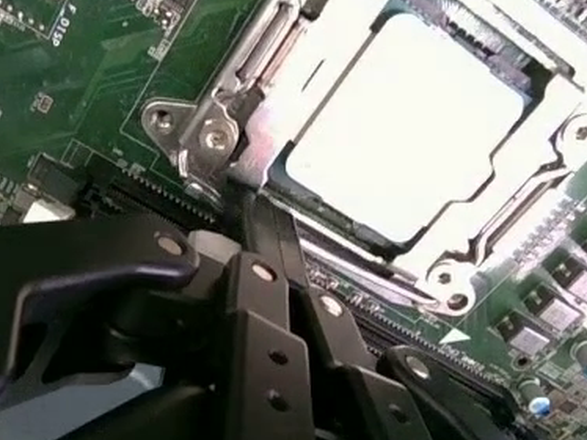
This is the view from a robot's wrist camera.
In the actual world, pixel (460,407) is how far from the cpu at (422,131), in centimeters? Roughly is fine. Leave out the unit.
6
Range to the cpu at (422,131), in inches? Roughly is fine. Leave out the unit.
6
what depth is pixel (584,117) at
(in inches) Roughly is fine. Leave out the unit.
6
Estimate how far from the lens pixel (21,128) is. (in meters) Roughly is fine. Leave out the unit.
0.14
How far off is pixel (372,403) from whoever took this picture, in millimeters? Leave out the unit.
92
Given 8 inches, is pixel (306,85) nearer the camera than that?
Yes
